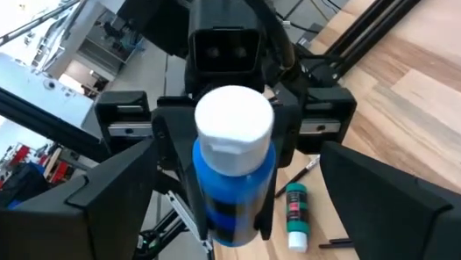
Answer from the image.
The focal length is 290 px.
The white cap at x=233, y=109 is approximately 2.4 centimetres in width.
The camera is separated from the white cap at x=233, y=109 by 9.6 centimetres.
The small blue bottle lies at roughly 8.9 centimetres from the camera.
